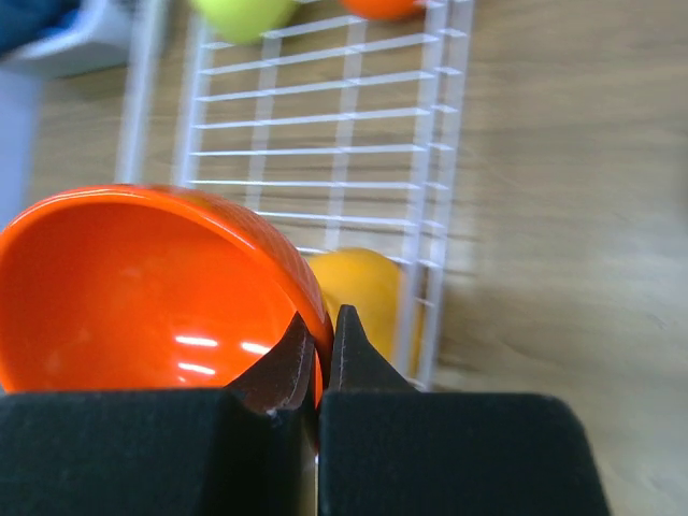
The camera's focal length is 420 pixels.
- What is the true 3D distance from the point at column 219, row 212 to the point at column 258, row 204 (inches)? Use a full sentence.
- As the crow flies, the point at column 219, row 212 to the point at column 258, row 204 is 12.3 in.
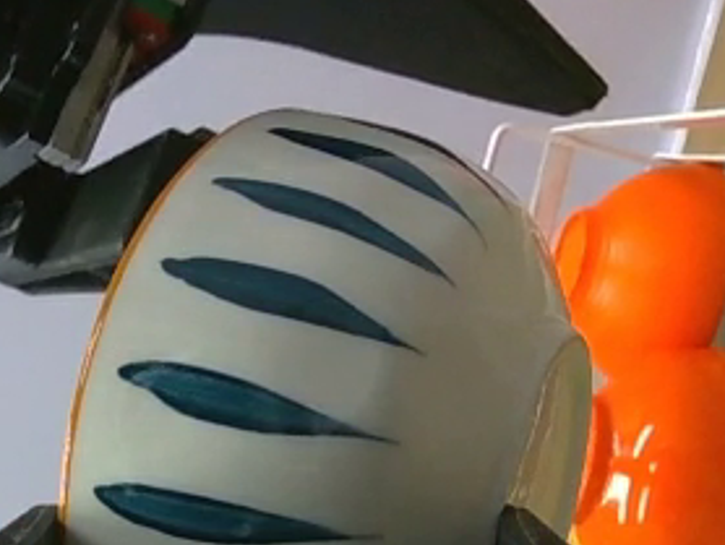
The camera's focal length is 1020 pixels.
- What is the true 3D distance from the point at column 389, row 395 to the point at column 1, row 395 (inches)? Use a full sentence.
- As the crow flies, the point at column 389, row 395 to the point at column 1, row 395 is 22.8 in.
